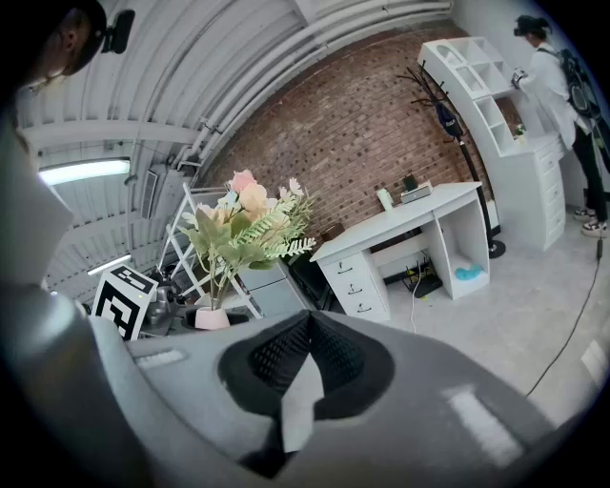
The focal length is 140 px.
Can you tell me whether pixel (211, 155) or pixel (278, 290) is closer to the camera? pixel (278, 290)
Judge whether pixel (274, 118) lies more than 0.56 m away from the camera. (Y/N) Y.
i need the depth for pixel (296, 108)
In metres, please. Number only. 1.24
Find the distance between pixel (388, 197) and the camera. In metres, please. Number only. 1.16
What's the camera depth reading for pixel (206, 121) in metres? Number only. 1.15
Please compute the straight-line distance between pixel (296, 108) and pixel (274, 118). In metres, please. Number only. 0.28
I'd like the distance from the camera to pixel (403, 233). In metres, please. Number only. 1.22
